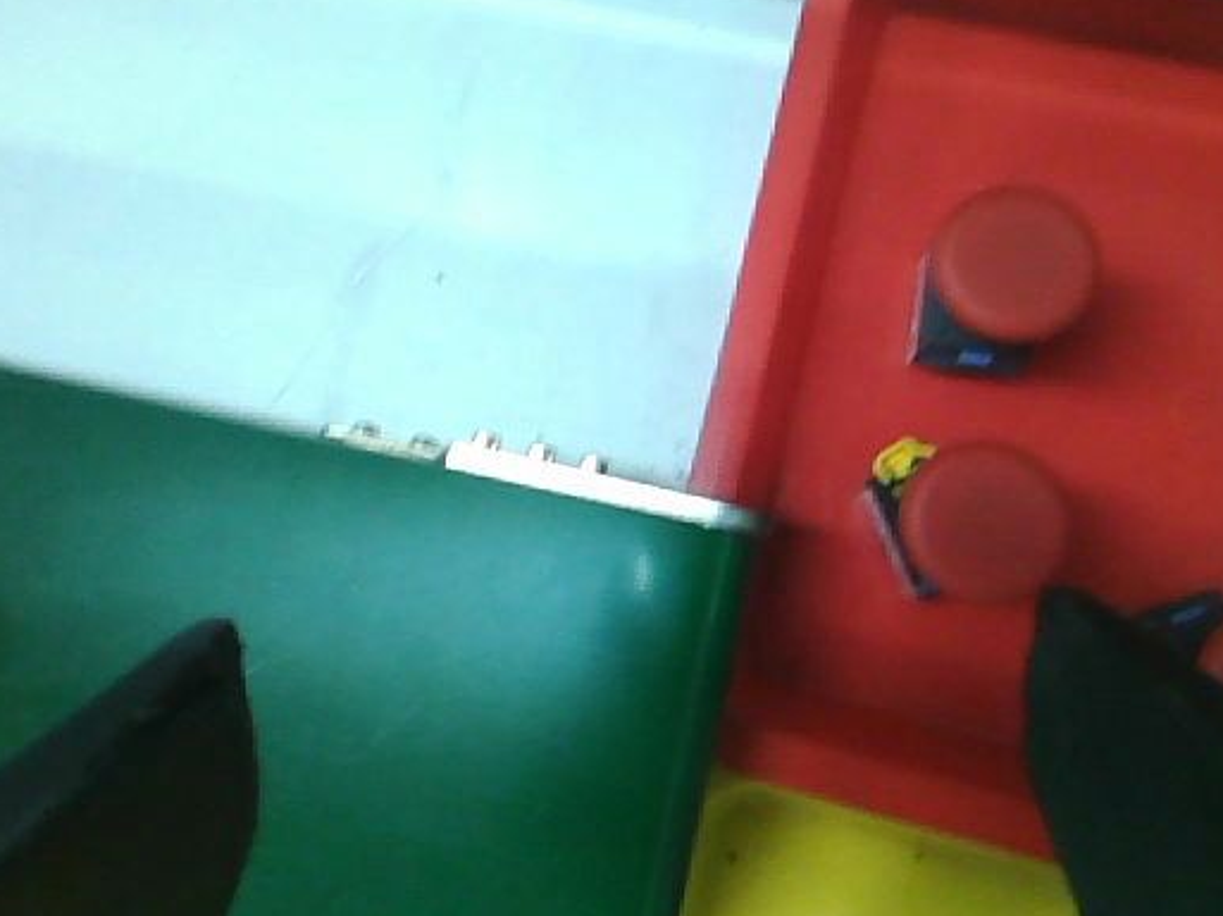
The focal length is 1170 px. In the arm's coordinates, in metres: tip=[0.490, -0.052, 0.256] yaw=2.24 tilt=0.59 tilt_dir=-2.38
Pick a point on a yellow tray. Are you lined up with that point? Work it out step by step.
Yellow tray: pixel (873, 881)
Going straight down, the gripper lands at: (697, 670)
Offset right in the image ≈ 0.045 m
Offset up in the image ≈ -0.058 m
Image right, in the arm's axes = (cos(yaw), sin(yaw)) = (cos(2.24), sin(2.24)) = (-0.620, 0.784)
Image up, in the arm's axes = (-sin(yaw), cos(yaw)) = (-0.784, -0.620)
Move = offset right * image right + offset up * image up = 0.045 * (-0.620, 0.784) + (-0.058) * (-0.784, -0.620) = (0.018, 0.071) m
Goal = tip + move = (0.490, -0.052) + (0.018, 0.071) = (0.508, 0.019) m
Distance to move = sqrt(0.018^2 + 0.071^2) = 0.073 m
Lined up (within 0.02 m)? 0.073 >= 0.02, so no
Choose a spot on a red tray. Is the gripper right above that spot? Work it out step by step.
Red tray: pixel (1207, 118)
Going straight down, the gripper lands at: (697, 670)
Offset right in the image ≈ 0.154 m
Offset up in the image ≈ 0.155 m
Image right, in the arm's axes = (cos(yaw), sin(yaw)) = (cos(2.24), sin(2.24)) = (-0.620, 0.784)
Image up, in the arm's axes = (-sin(yaw), cos(yaw)) = (-0.784, -0.620)
Move = offset right * image right + offset up * image up = 0.154 * (-0.620, 0.784) + 0.155 * (-0.784, -0.620) = (-0.217, 0.025) m
Goal = tip + move = (0.490, -0.052) + (-0.217, 0.025) = (0.273, -0.027) m
Distance to move = sqrt((-0.217)^2 + 0.025^2) = 0.218 m
Lined up (within 0.02 m)? 0.218 >= 0.02, so no
